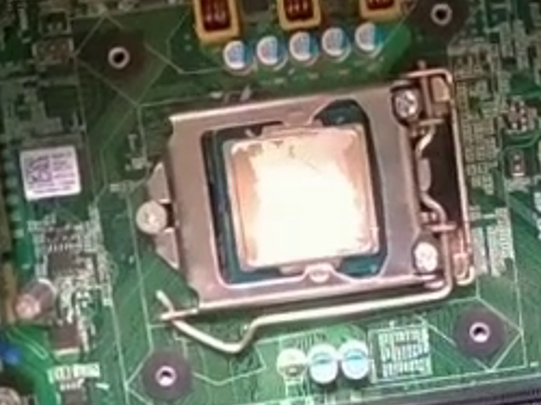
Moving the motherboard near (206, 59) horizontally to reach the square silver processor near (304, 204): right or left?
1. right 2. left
1
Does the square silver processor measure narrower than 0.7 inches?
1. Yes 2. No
2
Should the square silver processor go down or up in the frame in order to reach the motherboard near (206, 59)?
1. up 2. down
1
